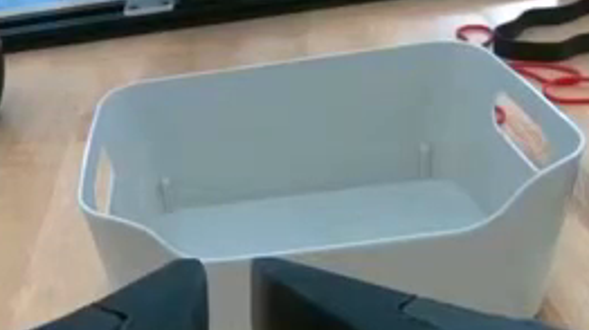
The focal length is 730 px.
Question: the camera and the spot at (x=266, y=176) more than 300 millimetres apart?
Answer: Yep

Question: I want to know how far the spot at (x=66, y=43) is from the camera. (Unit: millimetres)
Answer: 713 millimetres

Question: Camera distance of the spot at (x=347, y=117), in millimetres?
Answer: 407 millimetres

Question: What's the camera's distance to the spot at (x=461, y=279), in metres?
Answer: 0.306 metres

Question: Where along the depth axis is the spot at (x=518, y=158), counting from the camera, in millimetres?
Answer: 347 millimetres

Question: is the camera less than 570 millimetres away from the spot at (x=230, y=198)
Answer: Yep

